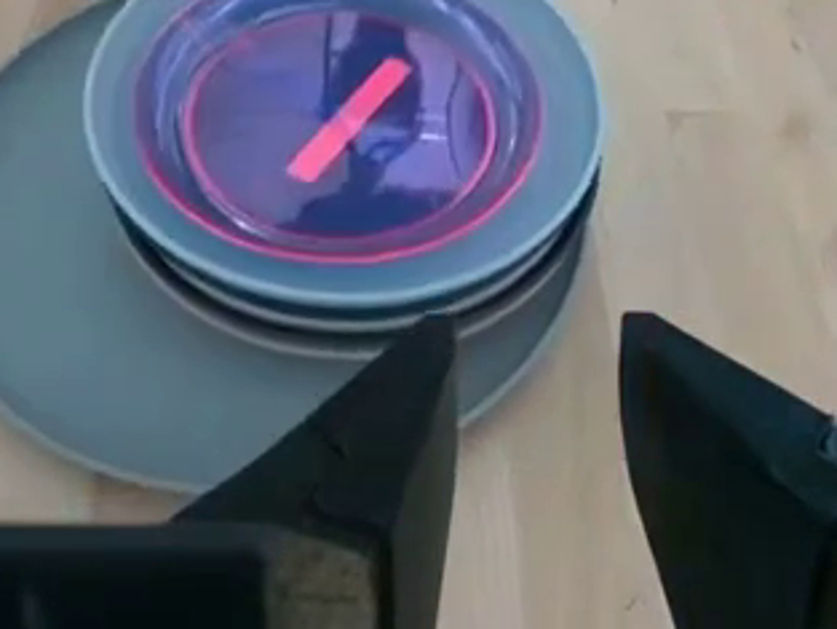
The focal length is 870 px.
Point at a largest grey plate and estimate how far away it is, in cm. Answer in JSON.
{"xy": [20, 314], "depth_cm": 30.8}
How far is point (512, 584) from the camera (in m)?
0.278
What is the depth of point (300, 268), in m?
0.277
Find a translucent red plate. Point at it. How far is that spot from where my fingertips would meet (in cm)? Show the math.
Where the fingertips would meet: at (533, 344), depth ≈ 10.9 cm
Translucent red plate: at (340, 113), depth ≈ 33.5 cm
Forward = object depth - fingertip depth = 33.5 - 10.9 = 22.6 cm
Right of the fingertips ≈ -5.2 cm
Down from the fingertips ≈ -5.0 cm
Total distance = sqrt(forward^2 + right^2 + down^2) = sqrt(22.6^2 + (-5.2)^2 + (-5.0)^2) = 23.7 cm
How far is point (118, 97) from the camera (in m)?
0.307
